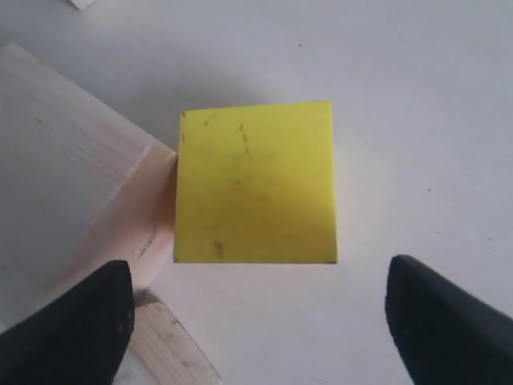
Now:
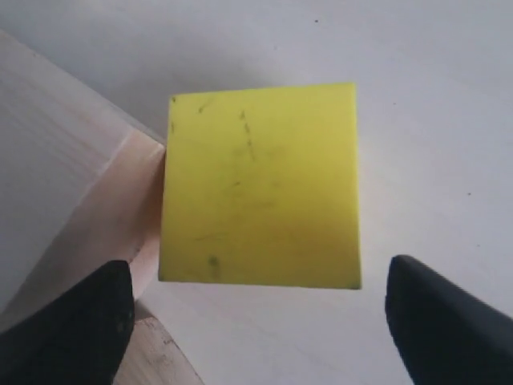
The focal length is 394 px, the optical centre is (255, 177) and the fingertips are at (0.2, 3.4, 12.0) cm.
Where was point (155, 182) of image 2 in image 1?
[169, 182]
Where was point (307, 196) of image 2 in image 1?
[294, 189]
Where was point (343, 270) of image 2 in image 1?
[323, 249]
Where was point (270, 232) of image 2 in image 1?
[265, 218]
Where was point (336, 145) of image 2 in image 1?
[316, 148]
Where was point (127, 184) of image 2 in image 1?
[147, 183]
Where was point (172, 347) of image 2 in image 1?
[178, 327]
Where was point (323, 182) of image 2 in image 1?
[306, 177]
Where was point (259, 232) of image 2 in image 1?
[256, 218]
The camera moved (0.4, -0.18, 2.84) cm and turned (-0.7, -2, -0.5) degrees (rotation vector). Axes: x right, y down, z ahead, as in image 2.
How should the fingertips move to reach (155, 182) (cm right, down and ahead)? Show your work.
In image 1: (169, 182)
Lens distortion: small
With the camera's turn undone = (169, 182) rotated by (0.7, 2, 0.5) degrees = (183, 176)
Shift in x = 183 - 155 = 28 px
Pixels from centre = 183 - 255 = -72 px
Depth = (focal length * move right - pixels from centre * move ahead) / shift = (394 * 0.4 - (-72) * 2.84) / 28 = (157.6 - (-204.48)) / 28 = 362.08 / 28 = 12.9 cm
Right of the camera = (x - centre x) * depth / focal length = (155 - 255) * 12.9 / 394 = -3.3 cm
Down from the camera = (y - centre y) * depth / focal length = (182 - 177) * 12.9 / 394 = 0.2 cm
From the fingertips = (right, down, depth) - fingertips = (-3.3, 0.2, 12.9) - (0.2, 3.4, 12.0) = (-3.5, -3.2, 0.9) cm
If I closed now, would that point be between the fingertips? no
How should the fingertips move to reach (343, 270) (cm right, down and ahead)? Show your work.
In image 1: (323, 249)
Lens distortion: small
With the camera's turn undone = (323, 249) rotated by (0.7, 2, 0.5) degrees = (336, 245)
Shift in y = 245 - 270 = -25 px
Pixels from centre = 245 - 177 = 68 px
Depth = (focal length * move down - pixels from centre * move ahead) / shift = (394 * (-0.18) - 68 * 2.84) / (-25) = (-70.92 - 193.12) / (-25) = -264.04 / (-25) = 10.6 cm
Right of the camera = (x - centre x) * depth / focal length = (343 - 255) * 10.6 / 394 = 2.4 cm
Down from the camera = (y - centre y) * depth / focal length = (270 - 177) * 10.6 / 394 = 2.5 cm
From the fingertips = (right, down, depth) - fingertips = (2.4, 2.5, 10.6) - (0.2, 3.4, 12.0) = (2.2, -0.9, -1.4) cm
If I closed now, would that point be between the fingertips? maybe
